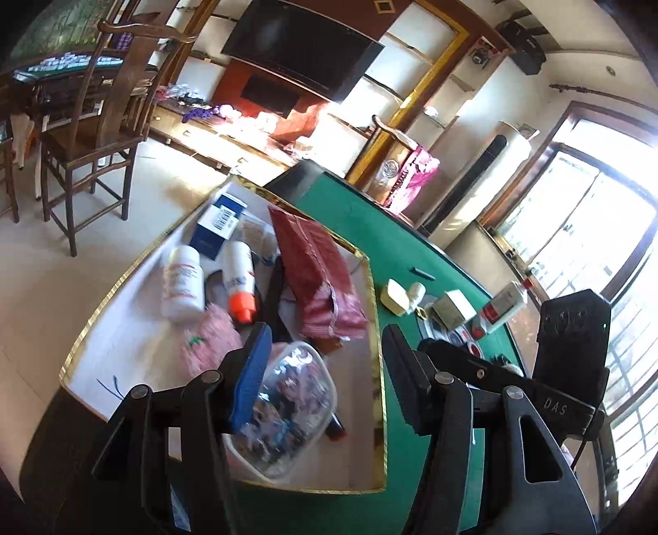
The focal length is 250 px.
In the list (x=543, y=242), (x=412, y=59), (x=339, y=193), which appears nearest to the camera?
(x=339, y=193)

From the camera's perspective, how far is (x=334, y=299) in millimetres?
226

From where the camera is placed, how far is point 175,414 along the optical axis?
0.198ft

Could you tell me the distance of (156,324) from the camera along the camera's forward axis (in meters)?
0.164

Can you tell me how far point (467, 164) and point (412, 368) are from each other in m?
2.274

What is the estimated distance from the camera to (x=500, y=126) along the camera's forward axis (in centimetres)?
147.6

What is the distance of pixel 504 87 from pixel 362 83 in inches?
52.97

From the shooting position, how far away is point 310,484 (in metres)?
0.148

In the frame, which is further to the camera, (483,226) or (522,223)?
(483,226)

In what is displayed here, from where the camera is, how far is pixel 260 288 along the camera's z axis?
243mm

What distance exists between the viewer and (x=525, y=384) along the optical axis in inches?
3.52

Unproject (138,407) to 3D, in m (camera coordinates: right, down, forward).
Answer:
(-0.058, 0.043, 0.054)

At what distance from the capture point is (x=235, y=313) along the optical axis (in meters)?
0.194

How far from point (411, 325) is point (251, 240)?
28.4 cm

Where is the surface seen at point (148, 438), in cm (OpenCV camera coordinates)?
(-5.0, 4.8, 4.6)

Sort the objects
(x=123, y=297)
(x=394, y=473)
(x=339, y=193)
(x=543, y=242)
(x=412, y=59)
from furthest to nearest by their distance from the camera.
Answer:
(x=412, y=59) → (x=543, y=242) → (x=339, y=193) → (x=394, y=473) → (x=123, y=297)

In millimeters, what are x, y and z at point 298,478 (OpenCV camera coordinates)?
(-22, 164, 147)

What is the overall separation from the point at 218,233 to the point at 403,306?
11.43 inches

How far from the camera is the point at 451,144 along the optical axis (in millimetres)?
1832

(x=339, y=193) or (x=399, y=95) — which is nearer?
(x=339, y=193)

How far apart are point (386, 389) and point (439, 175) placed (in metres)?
2.233

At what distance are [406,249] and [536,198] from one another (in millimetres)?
2003

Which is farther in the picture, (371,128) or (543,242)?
(371,128)
